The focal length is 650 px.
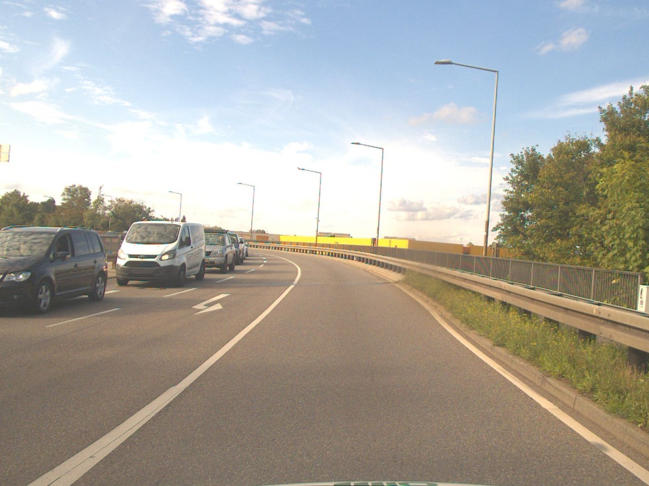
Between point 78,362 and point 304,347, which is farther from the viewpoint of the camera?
point 304,347

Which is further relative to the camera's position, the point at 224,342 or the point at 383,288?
the point at 383,288

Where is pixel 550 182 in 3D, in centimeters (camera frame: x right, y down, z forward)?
(839, -215, 2403)

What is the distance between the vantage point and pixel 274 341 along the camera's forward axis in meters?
9.94

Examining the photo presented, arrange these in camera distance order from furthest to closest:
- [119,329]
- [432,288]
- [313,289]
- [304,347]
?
[313,289]
[432,288]
[119,329]
[304,347]

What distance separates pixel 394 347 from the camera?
31.0 ft

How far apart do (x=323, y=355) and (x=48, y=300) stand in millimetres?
6613

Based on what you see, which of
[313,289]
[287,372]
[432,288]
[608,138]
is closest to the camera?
[287,372]

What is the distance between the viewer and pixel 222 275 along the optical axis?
1031 inches

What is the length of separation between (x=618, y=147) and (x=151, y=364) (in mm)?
19082

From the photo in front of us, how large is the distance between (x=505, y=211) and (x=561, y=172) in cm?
455

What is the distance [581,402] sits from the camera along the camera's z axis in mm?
6011

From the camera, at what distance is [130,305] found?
14565mm

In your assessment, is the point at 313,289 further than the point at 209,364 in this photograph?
Yes

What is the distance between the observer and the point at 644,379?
238 inches

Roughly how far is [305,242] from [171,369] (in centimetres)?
6803

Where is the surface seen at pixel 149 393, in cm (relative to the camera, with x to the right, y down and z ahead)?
(-174, 143, 660)

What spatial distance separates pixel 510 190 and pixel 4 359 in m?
23.9

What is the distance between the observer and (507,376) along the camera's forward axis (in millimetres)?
7467

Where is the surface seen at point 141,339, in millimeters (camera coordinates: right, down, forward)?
(-2747, 1379, 9956)

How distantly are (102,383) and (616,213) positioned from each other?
10.6 metres

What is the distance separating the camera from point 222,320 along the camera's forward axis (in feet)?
40.7

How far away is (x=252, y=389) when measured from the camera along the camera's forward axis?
6.78 m
